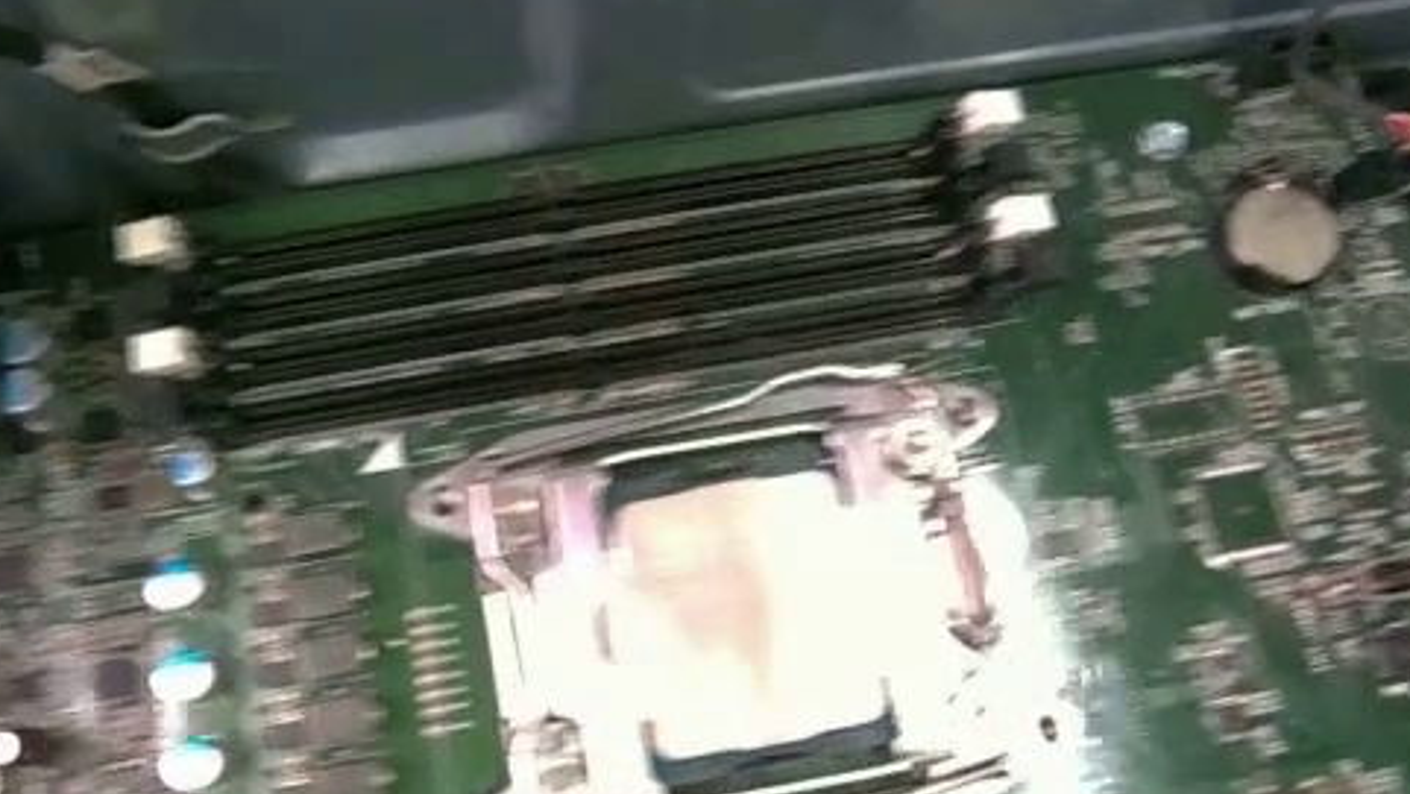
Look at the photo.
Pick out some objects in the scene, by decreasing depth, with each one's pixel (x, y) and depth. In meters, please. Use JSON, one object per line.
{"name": "black memory slot", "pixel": [872, 206], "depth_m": 0.213}
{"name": "black memory slot", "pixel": [537, 209], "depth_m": 0.212}
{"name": "black memory slot", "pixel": [458, 276], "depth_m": 0.208}
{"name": "black memory slot", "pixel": [631, 294], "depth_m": 0.208}
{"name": "black memory slot", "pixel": [326, 350], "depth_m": 0.205}
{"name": "black memory slot", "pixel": [291, 405], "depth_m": 0.202}

